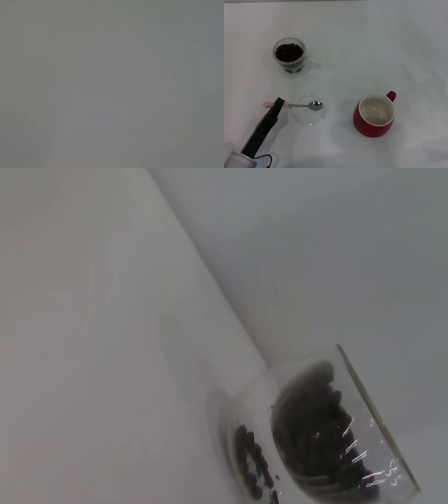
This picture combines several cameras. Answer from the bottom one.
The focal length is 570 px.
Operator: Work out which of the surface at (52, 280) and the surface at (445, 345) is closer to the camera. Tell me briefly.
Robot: That's the surface at (52, 280).
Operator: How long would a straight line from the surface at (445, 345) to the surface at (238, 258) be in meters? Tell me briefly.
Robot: My estimate is 0.231 metres.
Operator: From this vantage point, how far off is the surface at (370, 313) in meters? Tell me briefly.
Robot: The depth is 0.574 metres.
